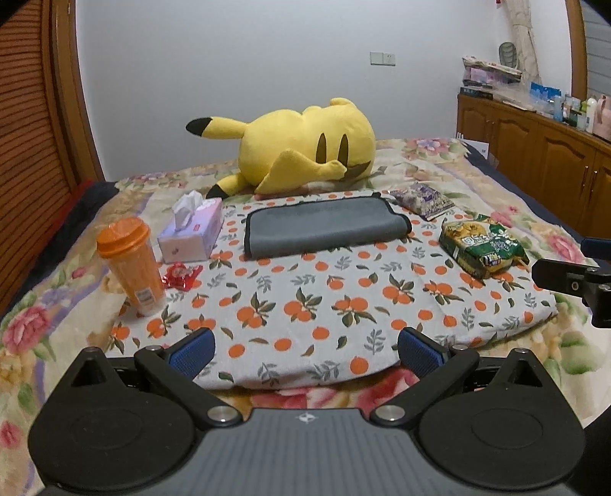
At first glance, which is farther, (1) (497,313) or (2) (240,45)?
(2) (240,45)

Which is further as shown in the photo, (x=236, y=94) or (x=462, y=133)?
(x=462, y=133)

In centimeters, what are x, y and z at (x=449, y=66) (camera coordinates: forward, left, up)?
(145.3, -99.5, 139.7)

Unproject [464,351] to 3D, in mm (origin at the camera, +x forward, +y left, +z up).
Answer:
(90, -58, -32)

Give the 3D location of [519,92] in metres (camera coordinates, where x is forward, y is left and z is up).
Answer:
(1.116, -1.279, 1.042)

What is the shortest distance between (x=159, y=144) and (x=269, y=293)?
5.595 ft

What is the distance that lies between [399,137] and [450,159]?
3.146 feet

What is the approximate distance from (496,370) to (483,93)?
2.017 meters

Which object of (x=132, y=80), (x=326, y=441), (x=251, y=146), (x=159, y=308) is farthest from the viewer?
(x=132, y=80)

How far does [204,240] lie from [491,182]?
0.887 m

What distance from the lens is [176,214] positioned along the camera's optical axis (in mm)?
441

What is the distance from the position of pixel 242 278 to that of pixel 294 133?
17.71 inches

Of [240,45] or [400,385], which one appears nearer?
[400,385]

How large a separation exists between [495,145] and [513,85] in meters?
0.479

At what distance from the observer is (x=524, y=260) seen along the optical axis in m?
0.417

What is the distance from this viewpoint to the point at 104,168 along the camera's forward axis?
5.163 feet

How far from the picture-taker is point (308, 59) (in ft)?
4.621

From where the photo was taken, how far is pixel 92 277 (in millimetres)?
471

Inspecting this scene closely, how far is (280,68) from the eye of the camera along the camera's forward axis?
4.667 feet

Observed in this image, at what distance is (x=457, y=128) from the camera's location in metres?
1.743

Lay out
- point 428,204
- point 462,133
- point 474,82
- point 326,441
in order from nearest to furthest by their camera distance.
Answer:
point 326,441 < point 428,204 < point 474,82 < point 462,133

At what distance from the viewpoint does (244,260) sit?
0.484 meters

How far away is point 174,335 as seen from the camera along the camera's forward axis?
349 millimetres
